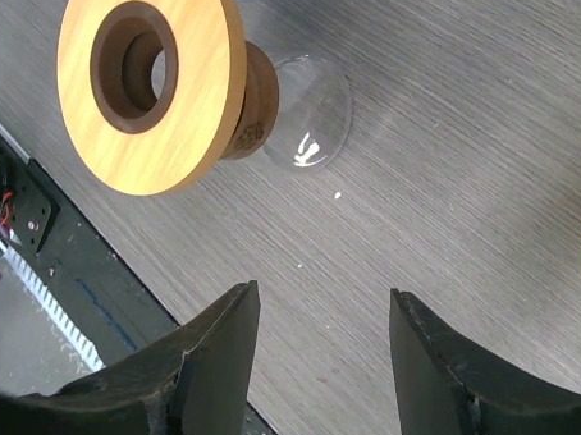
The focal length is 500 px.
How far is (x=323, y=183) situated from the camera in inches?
14.17

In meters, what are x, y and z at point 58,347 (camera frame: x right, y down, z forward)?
(-0.252, 0.142, 0.558)

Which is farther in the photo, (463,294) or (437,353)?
(463,294)

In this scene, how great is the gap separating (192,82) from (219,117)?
21 millimetres

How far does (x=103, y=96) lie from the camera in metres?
0.259

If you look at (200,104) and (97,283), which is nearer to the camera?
(200,104)

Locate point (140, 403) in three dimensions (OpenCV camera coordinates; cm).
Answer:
(-1.9, 2.3, 6.3)

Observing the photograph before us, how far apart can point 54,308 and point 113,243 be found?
0.415 ft

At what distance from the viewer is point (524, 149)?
283mm

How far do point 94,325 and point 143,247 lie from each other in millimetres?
114

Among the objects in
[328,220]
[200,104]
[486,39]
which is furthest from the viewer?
[328,220]

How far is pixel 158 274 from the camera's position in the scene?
46.4cm

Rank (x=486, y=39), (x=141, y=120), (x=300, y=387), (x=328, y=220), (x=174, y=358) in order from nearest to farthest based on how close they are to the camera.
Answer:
(x=174, y=358)
(x=141, y=120)
(x=486, y=39)
(x=328, y=220)
(x=300, y=387)

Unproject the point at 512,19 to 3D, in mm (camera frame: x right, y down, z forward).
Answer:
(127, -114, 281)

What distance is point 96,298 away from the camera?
516mm

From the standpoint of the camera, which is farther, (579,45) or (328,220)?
(328,220)

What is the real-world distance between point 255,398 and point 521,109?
297 mm

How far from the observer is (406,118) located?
0.322m

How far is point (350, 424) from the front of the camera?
363 mm

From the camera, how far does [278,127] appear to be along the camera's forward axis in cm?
37.7

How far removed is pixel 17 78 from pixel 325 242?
40.9cm

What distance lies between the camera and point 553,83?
0.890 feet

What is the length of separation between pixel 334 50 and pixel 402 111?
0.220 feet
